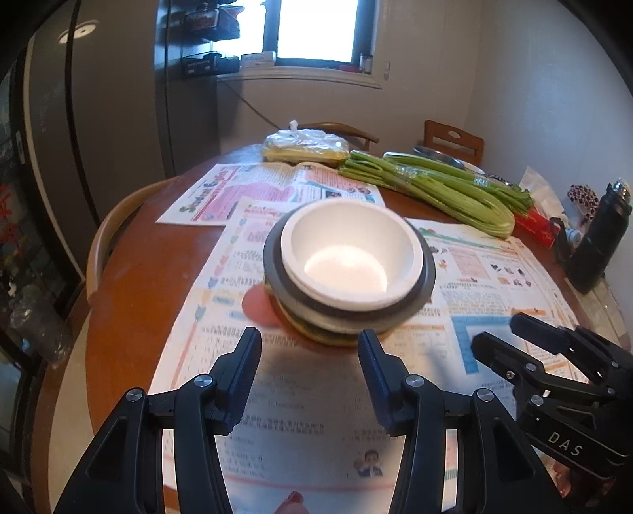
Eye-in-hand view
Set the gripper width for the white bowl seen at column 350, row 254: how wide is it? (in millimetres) 107
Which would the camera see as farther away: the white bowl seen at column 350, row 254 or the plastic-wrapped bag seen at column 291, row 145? plastic-wrapped bag
